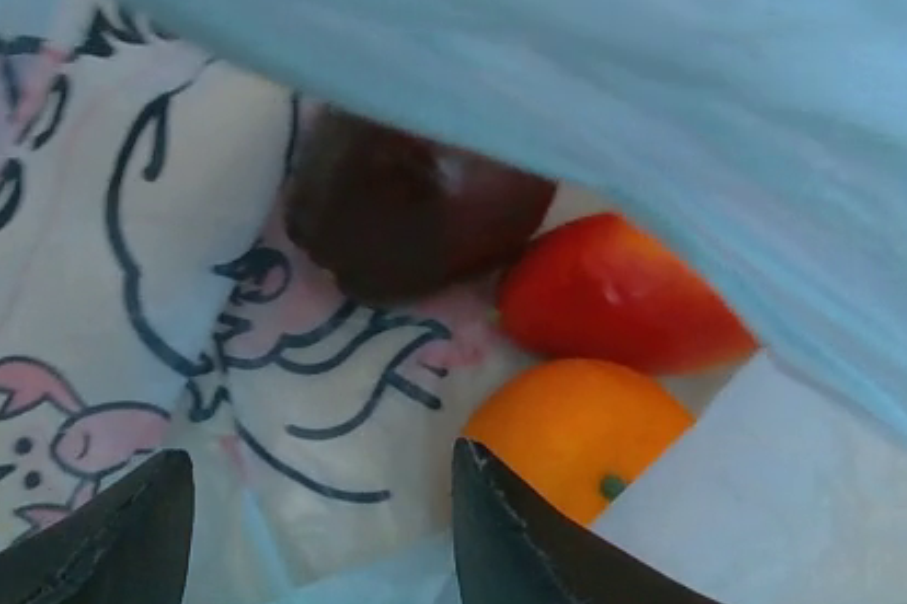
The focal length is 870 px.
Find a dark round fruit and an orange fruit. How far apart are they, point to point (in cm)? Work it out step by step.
Dark round fruit: at (402, 202), depth ≈ 24.0 cm
Orange fruit: at (577, 438), depth ≈ 23.4 cm
Difference in the image plane ≈ 8.0 cm
Depth difference = 24.0 − 23.4 = 0.6 cm
Distance = √(difference in the image plane² + depth difference²) = √(8.0² + 0.6²) = 8.0 cm
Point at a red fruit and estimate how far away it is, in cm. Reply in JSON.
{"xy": [621, 303], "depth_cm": 23.5}
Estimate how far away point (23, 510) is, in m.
0.290
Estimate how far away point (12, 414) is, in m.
0.295
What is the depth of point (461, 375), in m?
0.292
